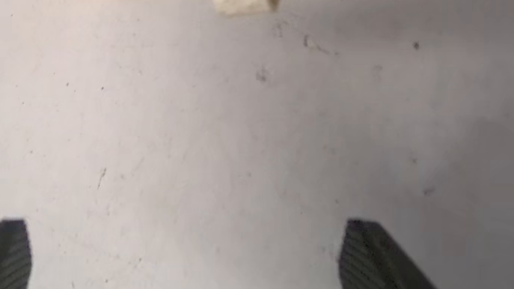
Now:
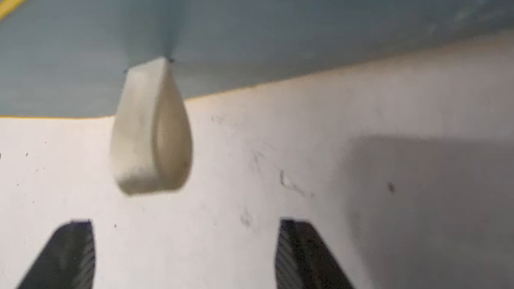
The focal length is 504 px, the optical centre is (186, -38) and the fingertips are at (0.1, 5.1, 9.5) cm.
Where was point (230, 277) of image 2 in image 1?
[242, 124]
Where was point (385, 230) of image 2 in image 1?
[407, 80]
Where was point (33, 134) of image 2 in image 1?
out of view
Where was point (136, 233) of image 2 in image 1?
[129, 92]
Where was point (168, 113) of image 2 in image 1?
out of view
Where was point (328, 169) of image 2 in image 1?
[355, 33]
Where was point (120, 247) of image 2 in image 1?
[107, 106]
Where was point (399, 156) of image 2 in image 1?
[428, 21]
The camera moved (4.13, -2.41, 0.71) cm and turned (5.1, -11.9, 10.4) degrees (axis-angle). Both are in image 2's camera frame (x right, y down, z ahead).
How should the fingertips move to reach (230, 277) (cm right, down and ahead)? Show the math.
Match in image 1: (242, 124)
Lens distortion: small
Corrected for the turn = (242, 124) rotated by (-5.1, 11.9, -10.4) degrees = (391, 161)
Shift in x = 391 - 230 = 161 px
Pixels from centre = 391 - 186 = 205 px
Depth = (focal length · move right - pixels from centre · move ahead) / shift = (504 · 4.13 - 205 · 0.71) / 161 = (2081.52 - 145.55) / 161 = 1935.97 / 161 = 12.0 cm
Right of the camera ≈ 1.1 cm
Down from the camera ≈ 7.0 cm
From the fingertips = (right, down, depth) - fingertips = (1.1, 7.0, 12.0) - (0.1, 5.1, 9.5) = (1.0, 1.9, 2.5) cm
If I closed now, would that point be between the fingertips? no
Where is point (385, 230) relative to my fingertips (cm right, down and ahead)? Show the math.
Match in image 1: (407, 80)
Lens distortion: small
Corrected for the turn = (407, 80) rotated by (-5.1, 11.9, -10.4) degrees = (580, 88)
Shift in x = 580 - 385 = 195 px
Pixels from centre = 580 - 186 = 394 px
Depth = (focal length · move right - pixels from centre · move ahead) / shift = (504 · 4.13 - 394 · 0.71) / 195 = (2081.52 - 279.74) / 195 = 1801.78 / 195 = 9.2 cm
Right of the camera ≈ 3.7 cm
Down from the camera ≈ 4.6 cm
From the fingertips = (right, down, depth) - fingertips = (3.7, 4.6, 9.2) - (0.1, 5.1, 9.5) = (3.6, -0.5, -0.3) cm
If I closed now, would that point be between the fingertips? maybe
